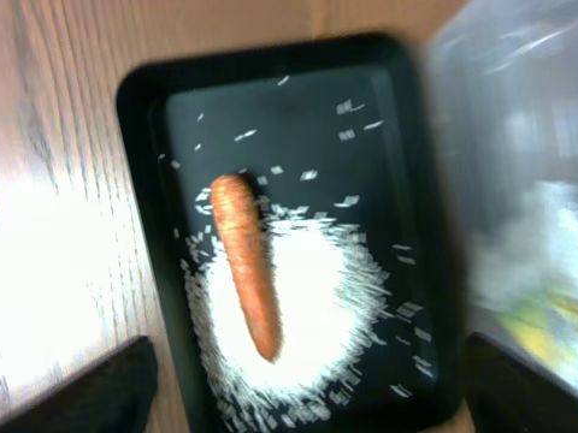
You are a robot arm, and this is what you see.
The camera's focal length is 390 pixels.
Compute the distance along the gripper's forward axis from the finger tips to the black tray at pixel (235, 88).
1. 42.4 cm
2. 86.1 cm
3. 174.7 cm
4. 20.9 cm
4

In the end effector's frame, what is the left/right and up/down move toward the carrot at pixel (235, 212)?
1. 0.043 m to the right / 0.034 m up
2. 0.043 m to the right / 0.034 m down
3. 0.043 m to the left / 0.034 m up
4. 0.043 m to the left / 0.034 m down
4

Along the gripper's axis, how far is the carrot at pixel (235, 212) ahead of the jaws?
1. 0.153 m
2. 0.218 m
1

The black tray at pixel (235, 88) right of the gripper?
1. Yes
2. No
2

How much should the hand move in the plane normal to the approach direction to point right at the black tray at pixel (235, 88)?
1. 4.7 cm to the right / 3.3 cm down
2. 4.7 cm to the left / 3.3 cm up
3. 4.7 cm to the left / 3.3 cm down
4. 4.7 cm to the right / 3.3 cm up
2

